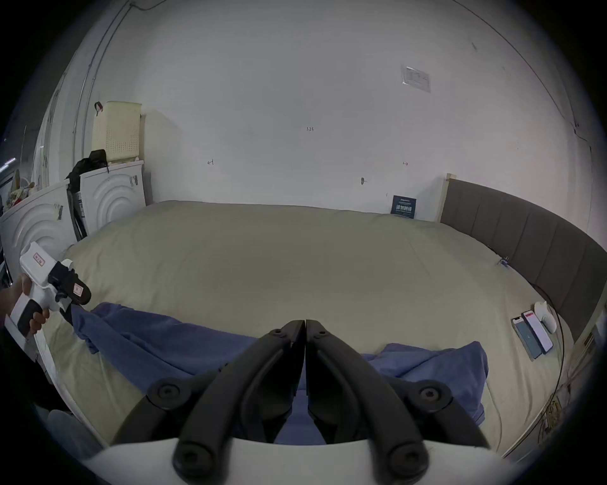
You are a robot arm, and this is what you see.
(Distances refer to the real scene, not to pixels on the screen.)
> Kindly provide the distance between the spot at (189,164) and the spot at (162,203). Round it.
The distance is about 33 cm.
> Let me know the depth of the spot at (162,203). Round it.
It's 99 cm away.
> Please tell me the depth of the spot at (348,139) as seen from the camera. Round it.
It's roughly 91 cm from the lens.
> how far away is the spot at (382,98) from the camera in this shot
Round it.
The camera is 78 cm from the spot at (382,98).
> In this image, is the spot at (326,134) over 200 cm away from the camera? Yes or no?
No.
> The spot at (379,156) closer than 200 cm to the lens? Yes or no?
Yes.
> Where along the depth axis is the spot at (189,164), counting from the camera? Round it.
100 cm or so.
